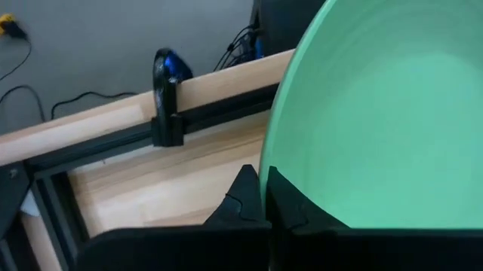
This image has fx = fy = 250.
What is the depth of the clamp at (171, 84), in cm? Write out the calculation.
True size ≈ 7.8 cm
Edge pixels: (171, 145), (172, 50)
Apparent size = √((172 − 171)² + (145 − 50)²) = 95 px
Depth = focal length × true size ÷ apparent size = 250 × 7.8 ÷ 95 = 20.5 cm
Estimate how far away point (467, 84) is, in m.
0.160
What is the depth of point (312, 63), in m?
0.117
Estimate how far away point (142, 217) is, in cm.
23.1
